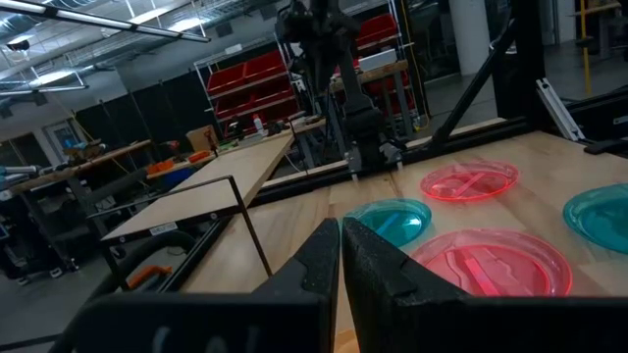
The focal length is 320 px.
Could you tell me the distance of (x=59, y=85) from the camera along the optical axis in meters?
4.410

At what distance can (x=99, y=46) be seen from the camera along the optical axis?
14.271 ft

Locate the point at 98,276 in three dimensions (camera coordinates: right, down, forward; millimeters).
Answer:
(-2150, 950, 3110)

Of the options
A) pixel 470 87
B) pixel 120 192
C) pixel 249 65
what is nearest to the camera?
pixel 470 87

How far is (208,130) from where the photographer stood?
3260 mm

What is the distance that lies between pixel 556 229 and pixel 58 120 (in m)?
5.582

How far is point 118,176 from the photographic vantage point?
3.497 m

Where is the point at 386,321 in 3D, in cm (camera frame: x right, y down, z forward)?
(1.4, 2.9, 6.5)

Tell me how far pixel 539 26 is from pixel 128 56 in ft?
16.801

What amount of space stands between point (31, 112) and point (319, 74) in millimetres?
5430

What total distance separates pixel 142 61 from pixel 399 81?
373.4 cm

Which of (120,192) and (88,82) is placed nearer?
(120,192)

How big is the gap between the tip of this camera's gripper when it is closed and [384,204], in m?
0.471

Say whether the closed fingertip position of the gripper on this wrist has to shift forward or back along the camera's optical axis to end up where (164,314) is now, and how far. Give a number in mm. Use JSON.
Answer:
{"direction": "back", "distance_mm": 75}

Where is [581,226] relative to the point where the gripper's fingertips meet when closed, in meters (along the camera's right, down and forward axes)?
(0.292, 0.034, 0.248)

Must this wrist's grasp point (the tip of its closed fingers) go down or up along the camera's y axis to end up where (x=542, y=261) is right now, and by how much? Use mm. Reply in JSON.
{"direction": "down", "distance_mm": 67}

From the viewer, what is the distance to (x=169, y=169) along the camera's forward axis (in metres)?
2.861

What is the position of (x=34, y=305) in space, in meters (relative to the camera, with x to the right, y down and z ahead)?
(-2.619, 1.169, 2.931)

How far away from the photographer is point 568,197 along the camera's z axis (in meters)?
0.432

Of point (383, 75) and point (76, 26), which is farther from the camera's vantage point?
point (76, 26)

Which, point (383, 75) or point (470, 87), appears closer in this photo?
point (470, 87)

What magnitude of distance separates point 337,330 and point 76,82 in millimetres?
5532

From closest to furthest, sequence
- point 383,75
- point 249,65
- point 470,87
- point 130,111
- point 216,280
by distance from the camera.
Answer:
point 216,280
point 470,87
point 383,75
point 249,65
point 130,111

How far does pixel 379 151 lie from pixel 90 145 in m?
3.870

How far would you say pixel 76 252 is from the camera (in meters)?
3.514

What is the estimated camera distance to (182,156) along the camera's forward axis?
3.221 metres

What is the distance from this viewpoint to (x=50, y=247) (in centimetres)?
348.7
